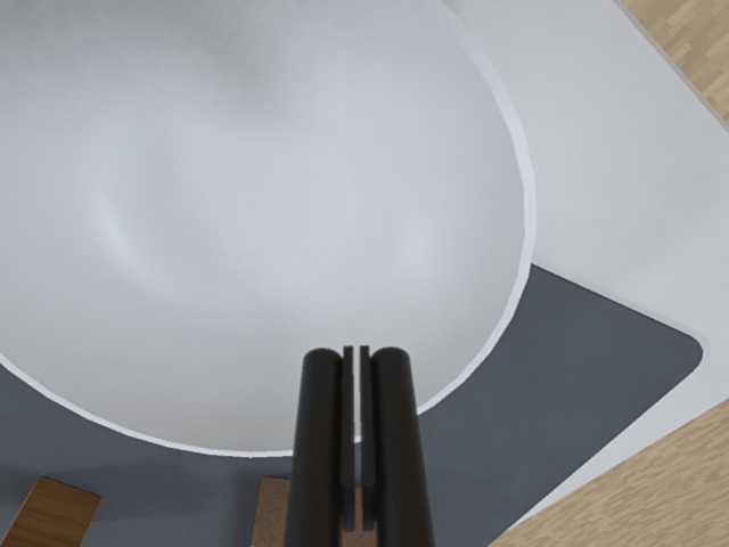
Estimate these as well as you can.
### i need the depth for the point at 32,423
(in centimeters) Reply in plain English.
The range from the camera to the point at 32,423 is 23.5 centimeters.

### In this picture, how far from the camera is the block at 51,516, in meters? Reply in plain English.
Seen from the camera, the block at 51,516 lies at a depth of 0.246 meters.

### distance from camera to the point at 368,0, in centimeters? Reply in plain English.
The estimated depth of the point at 368,0 from the camera is 11.4 centimeters.

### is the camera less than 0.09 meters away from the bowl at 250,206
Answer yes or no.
No.

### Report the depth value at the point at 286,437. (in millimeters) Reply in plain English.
From the lens, the point at 286,437 is about 186 millimeters away.

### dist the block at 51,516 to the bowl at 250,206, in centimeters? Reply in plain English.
From the block at 51,516 to the bowl at 250,206 it is 19.7 centimeters.

